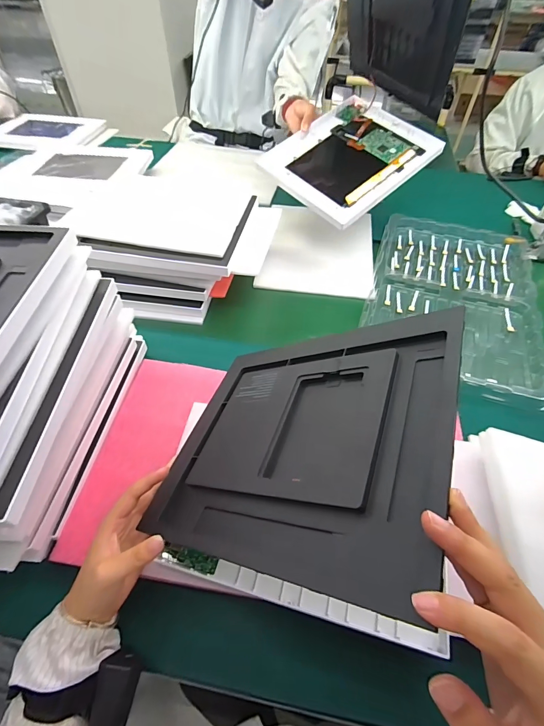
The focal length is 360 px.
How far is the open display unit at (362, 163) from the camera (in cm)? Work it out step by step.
Edges: (257, 163), (444, 142)
Real size ≈ 39.9 cm
Size in pixels = sqrt((444 - 257)^2 + (163 - 142)^2) = 188 px
Distance from the camera = focal length * real size / size in pixels = 360 * 39.9 / 188 = 76.4 cm
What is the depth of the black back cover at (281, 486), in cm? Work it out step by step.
Edges: (144, 513), (448, 513)
Real size ≈ 28.9 cm
Size in pixels = 448 - 144 = 304 px
Distance from the camera = focal length * real size / size in pixels = 360 * 28.9 / 304 = 34.2 cm
